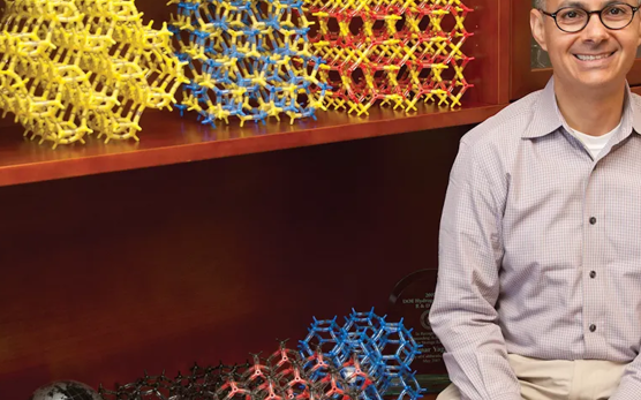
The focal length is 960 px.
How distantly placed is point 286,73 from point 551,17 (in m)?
0.44

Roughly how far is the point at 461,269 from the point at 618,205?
0.28 meters

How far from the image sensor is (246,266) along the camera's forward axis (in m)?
1.88

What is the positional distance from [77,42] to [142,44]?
105 mm

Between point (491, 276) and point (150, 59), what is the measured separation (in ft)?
2.22

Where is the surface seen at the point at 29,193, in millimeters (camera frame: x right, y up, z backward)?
(-487, 11, -1646)

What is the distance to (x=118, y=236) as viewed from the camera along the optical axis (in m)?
1.74

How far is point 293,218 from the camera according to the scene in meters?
1.91

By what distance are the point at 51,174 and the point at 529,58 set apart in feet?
2.82

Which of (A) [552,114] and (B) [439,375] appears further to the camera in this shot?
(B) [439,375]

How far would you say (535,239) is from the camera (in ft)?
5.13

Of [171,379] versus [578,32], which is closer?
[578,32]

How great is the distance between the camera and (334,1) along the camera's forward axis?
1.65 meters

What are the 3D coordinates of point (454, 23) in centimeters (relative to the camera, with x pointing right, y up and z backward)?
(24, 32, -173)

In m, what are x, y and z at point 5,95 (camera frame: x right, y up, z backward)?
(-0.44, 0.15, -1.39)

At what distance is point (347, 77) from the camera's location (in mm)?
1639

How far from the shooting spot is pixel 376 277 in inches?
80.0

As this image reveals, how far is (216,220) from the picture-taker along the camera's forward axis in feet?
6.01

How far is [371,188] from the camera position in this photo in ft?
6.51

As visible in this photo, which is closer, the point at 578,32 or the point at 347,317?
the point at 578,32

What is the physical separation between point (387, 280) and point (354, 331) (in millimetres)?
197
